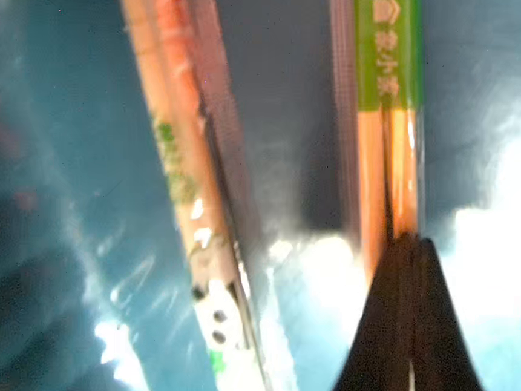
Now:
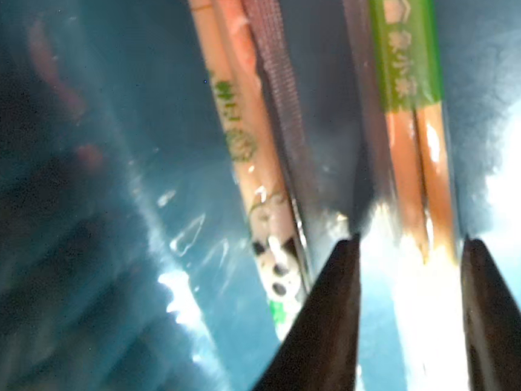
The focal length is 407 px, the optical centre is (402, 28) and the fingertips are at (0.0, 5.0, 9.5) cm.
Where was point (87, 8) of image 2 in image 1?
[31, 51]
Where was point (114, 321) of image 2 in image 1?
[43, 373]
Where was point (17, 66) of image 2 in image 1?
out of view
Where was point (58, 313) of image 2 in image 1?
out of view
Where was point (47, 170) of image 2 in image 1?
out of view
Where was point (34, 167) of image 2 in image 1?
out of view
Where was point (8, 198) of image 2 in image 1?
out of view
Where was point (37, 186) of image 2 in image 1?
out of view
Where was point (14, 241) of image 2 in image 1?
out of view
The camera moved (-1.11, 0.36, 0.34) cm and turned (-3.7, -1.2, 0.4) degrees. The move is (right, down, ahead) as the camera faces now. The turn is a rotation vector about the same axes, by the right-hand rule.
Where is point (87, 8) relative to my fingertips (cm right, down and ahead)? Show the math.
In image 1: (31, 51)
Lens distortion: small
Corrected for the turn = (31, 51) rotated by (3.7, 1.2, -0.4) degrees = (47, 27)
Parallax in x = 47 - 87 = -40 px
Pixels from centre = 47 - 402 = -355 px
Depth = (focal length · move right - pixels from centre · move ahead) / parallax = (407 · (-1.11) - (-355) · 0.34) / (-40) = (-451.77 - (-120.7)) / (-40) = -331.07 / (-40) = 8.3 cm
Right of the camera = (x - centre x) · depth / focal length = (87 - 402) · 8.3 / 407 = -6.4 cm
Down from the camera = (y - centre y) · depth / focal length = (8 - 28) · 8.3 / 407 = -0.4 cm
From the fingertips = (right, down, depth) - fingertips = (-6.4, -0.4, 8.3) - (0.0, 5.0, 9.5) = (-6.4, -5.4, -1.2) cm
Between the fingers? no
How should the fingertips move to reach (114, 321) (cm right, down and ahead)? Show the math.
In image 1: (43, 373)
Lens distortion: small
Corrected for the turn = (43, 373) rotated by (3.7, 1.2, -0.4) degrees = (77, 327)
Parallax in x = 77 - 114 = -37 px
Pixels from centre = 77 - 402 = -325 px
Depth = (focal length · move right - pixels from centre · move ahead) / parallax = (407 · (-1.11) - (-325) · 0.34) / (-37) = (-451.77 - (-110.5)) / (-37) = -341.27 / (-37) = 9.2 cm
Right of the camera ≈ -6.6 cm
Down from the camera ≈ 6.2 cm
From the fingertips = (right, down, depth) - fingertips = (-6.6, 6.2, 9.2) - (0.0, 5.0, 9.5) = (-6.6, 1.2, -0.3) cm
Between the fingers? no
